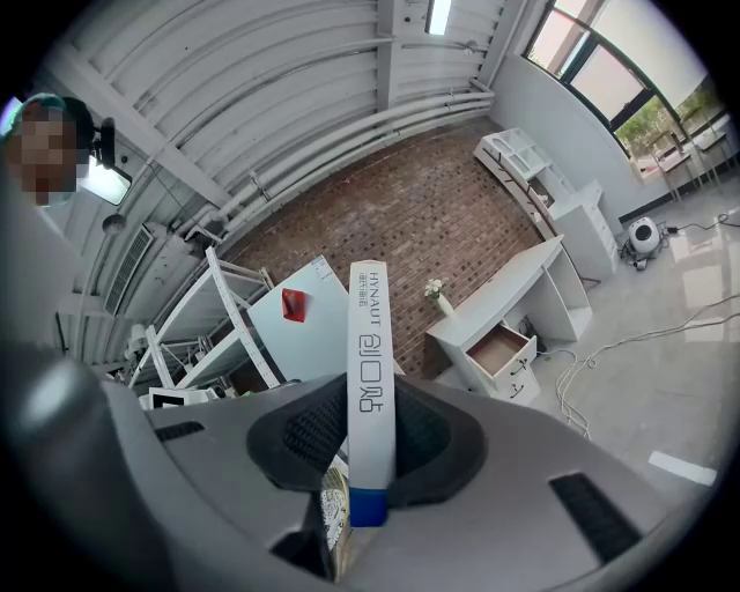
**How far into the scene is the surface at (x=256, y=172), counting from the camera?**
Looks like 134 cm.

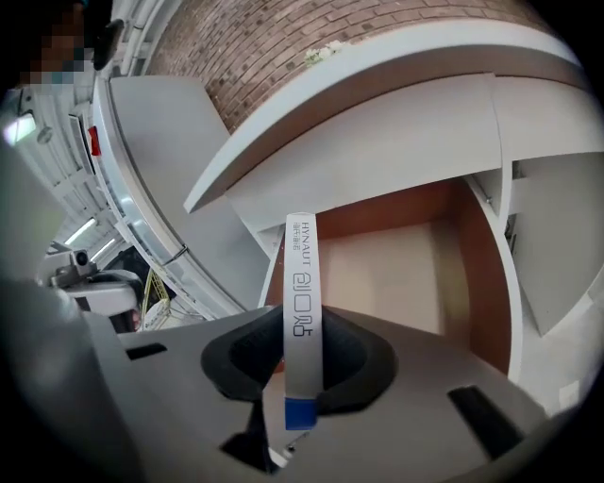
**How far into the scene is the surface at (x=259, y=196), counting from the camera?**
Looks like 17 cm.

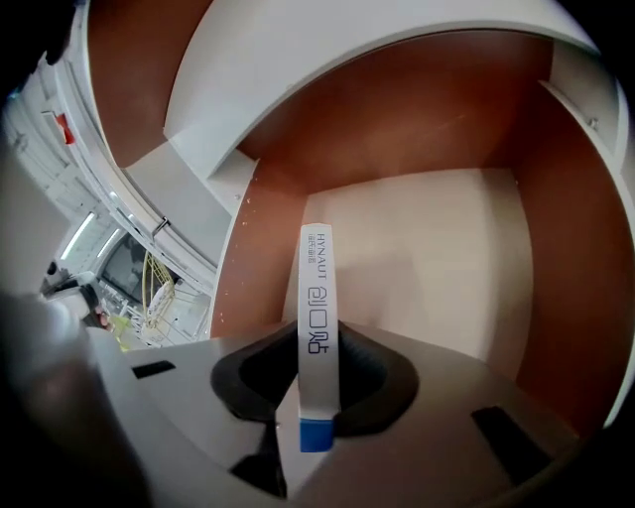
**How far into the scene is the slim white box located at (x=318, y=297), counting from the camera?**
Looks like 9 cm.

